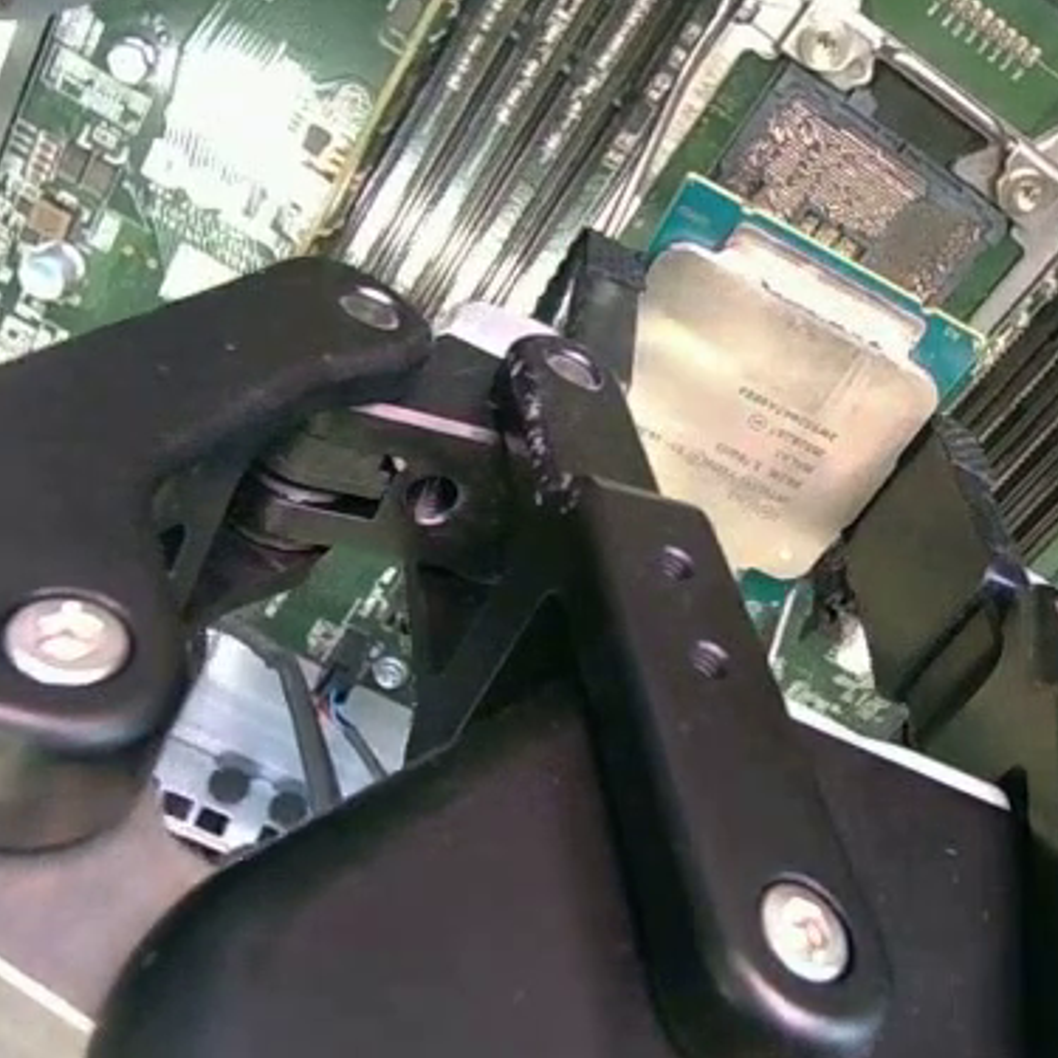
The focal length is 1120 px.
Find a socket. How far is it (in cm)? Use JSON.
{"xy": [850, 173], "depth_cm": 20.4}
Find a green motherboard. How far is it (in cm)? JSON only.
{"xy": [218, 91], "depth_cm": 19.9}
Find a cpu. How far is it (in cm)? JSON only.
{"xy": [785, 407], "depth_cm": 15.0}
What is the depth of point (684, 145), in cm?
20.3
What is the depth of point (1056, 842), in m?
0.09
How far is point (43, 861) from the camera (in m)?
0.06
